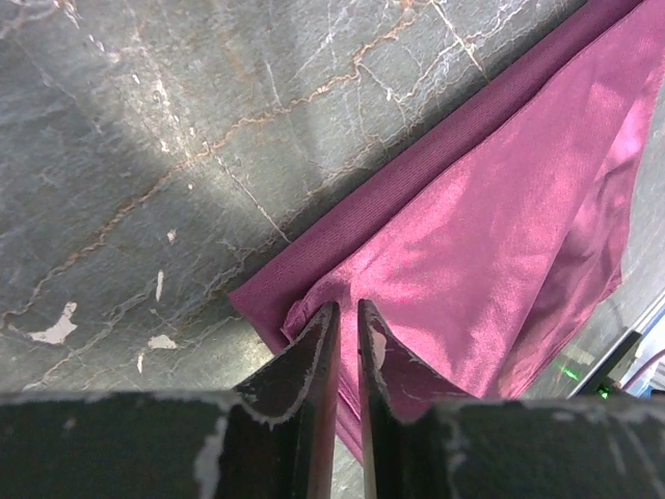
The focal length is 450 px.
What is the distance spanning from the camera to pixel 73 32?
80 mm

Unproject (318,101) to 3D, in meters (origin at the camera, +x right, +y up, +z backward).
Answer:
(-0.004, 0.038, -0.116)

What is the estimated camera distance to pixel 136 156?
0.312ft

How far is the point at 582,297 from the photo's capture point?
0.313 metres

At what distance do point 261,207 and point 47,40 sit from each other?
57mm

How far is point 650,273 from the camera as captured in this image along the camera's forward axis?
43.3 cm

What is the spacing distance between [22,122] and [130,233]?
2.9 cm

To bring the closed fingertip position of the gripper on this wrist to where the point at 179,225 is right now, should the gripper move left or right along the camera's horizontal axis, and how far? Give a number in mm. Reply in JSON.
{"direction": "left", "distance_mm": 40}

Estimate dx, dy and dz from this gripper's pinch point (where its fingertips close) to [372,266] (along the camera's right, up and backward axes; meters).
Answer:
(0.009, 0.013, -0.002)

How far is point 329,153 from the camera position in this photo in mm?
125

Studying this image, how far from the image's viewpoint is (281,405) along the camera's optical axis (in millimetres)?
68

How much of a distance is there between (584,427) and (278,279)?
0.346 feet

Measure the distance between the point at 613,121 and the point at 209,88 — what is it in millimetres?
191

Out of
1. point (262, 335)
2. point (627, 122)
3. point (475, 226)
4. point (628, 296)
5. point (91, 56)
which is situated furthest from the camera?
point (628, 296)

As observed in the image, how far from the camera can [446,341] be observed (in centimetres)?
20.5

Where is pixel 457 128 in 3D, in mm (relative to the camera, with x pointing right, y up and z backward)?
(42, 41, -149)

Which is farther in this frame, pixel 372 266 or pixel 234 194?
pixel 372 266

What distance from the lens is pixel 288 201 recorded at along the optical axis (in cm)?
12.4

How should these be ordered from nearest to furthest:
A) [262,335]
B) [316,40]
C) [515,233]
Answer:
[316,40], [262,335], [515,233]

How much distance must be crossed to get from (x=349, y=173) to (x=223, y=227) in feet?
0.134

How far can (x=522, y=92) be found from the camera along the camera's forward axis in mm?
161

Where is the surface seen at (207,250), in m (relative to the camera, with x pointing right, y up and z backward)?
(-0.031, 0.000, -0.115)

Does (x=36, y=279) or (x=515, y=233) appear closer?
(x=36, y=279)

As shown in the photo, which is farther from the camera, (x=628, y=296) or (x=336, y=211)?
(x=628, y=296)

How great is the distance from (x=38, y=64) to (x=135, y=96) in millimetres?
16

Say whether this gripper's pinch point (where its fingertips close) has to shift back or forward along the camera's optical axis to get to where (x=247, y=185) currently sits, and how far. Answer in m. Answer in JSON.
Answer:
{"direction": "back", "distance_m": 0.035}

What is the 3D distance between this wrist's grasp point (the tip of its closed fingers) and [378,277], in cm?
1.7
